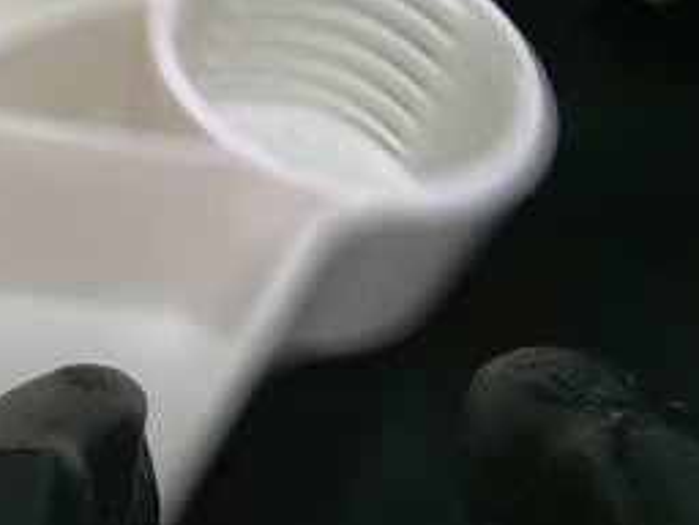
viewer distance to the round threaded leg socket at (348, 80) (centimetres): 18.5
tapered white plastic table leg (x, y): not in this picture
